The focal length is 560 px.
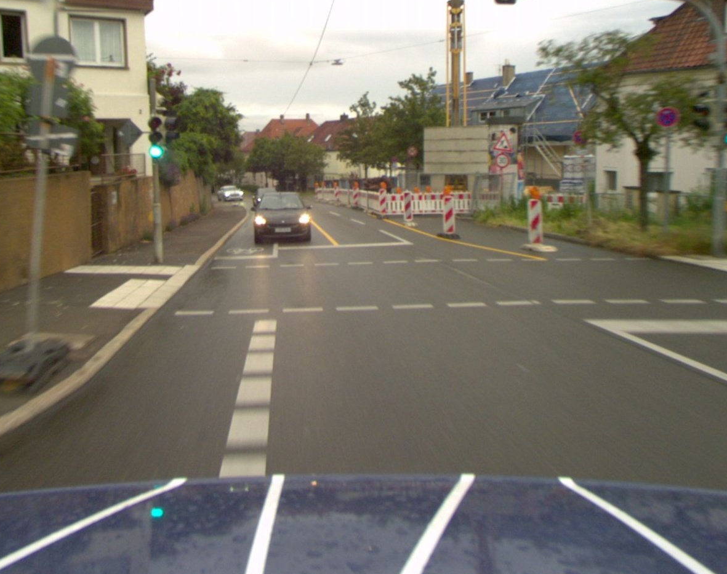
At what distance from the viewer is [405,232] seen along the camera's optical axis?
21232 mm

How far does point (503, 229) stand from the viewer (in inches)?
784

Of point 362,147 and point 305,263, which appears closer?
point 305,263

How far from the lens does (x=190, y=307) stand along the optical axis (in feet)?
26.5

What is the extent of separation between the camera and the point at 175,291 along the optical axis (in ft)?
29.9

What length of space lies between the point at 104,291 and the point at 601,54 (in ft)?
38.4

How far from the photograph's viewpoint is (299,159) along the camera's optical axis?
60.5m

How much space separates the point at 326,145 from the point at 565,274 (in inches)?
2498

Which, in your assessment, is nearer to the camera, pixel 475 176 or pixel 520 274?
pixel 520 274

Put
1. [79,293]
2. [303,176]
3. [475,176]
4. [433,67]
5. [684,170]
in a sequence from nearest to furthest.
[79,293] < [684,170] < [475,176] < [433,67] < [303,176]

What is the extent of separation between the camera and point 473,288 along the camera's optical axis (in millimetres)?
9488

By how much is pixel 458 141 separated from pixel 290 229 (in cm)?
1452

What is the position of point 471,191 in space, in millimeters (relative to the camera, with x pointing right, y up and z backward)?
(5130, 4842, -28719)

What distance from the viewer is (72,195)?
9702 millimetres

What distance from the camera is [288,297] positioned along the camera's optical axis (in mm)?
8836

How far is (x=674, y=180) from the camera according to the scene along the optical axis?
22.9 meters

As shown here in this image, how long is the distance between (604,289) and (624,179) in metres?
15.9

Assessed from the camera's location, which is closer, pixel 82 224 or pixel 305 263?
pixel 82 224

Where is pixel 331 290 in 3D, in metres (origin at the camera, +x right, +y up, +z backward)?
(-0.61, -0.04, -9.50)

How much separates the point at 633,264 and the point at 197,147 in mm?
20403

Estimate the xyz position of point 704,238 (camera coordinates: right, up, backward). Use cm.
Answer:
(673, 109, -1252)

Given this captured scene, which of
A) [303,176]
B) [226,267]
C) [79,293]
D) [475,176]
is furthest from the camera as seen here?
[303,176]

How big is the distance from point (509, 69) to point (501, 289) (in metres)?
40.2
